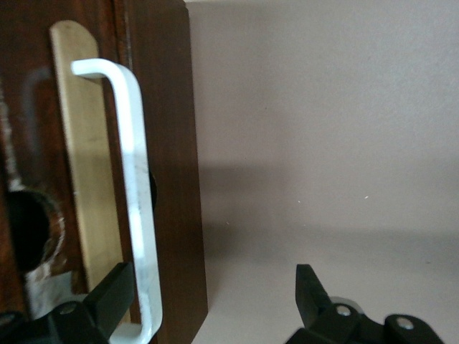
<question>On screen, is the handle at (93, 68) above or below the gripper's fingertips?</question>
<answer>Above</answer>
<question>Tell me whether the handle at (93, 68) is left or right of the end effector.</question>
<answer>Left</answer>
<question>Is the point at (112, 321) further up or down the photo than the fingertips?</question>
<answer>Down</answer>
